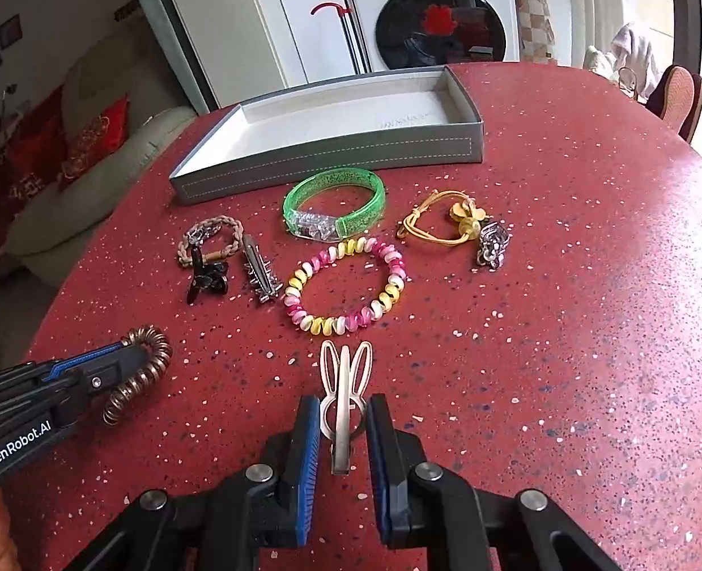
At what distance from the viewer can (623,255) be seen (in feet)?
0.565

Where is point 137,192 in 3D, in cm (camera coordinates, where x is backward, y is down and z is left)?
(-41.9, -14.0, 30.2)

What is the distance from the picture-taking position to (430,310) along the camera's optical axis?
17.8cm

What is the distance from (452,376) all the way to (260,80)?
3.819 feet

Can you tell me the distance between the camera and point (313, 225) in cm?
22.7

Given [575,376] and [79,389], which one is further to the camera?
[575,376]

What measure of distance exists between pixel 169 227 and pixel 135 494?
0.822 feet

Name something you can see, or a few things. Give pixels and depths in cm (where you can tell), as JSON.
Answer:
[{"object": "pink-and-yellow coil bracelet", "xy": [346, 285]}, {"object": "yellow cord bracelet", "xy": [455, 218]}, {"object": "bangle", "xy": [335, 203]}, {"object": "tray", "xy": [326, 157], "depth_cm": 27.5}, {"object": "rabbit-ear clip", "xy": [343, 391], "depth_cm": 12.6}]

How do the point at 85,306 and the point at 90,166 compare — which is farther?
the point at 90,166

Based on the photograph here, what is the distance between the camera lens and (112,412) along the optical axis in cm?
13.9

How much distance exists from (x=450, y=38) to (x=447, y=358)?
1.355m

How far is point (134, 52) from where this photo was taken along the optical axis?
3.613ft

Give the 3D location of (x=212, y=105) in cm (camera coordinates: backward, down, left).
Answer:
(-106.5, -66.0, 48.5)

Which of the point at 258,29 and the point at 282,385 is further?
the point at 258,29

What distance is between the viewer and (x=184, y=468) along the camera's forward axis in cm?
14.5

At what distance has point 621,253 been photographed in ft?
0.570

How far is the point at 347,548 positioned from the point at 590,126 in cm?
42.8

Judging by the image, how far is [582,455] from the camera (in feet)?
0.363
